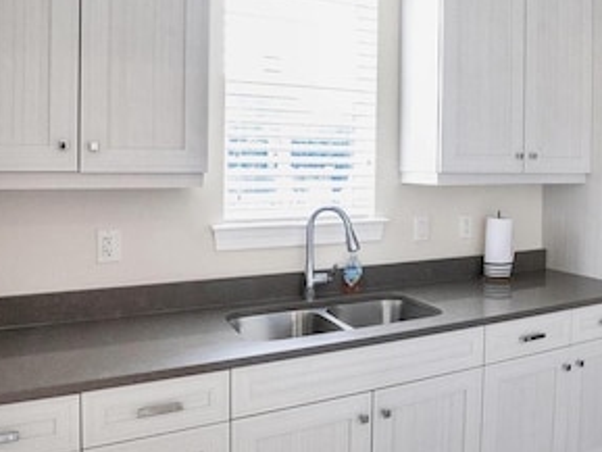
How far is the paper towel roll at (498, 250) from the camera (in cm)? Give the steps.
Edge pixels: (497, 214), (497, 279)
Actual size ≈ 31.9 cm
Size in the image = 279 - 214 = 65 px
Focal length ≈ 590 px
Depth = focal length × actual size / size in the image = 590 × 31.9 / 65 = 289.6 cm
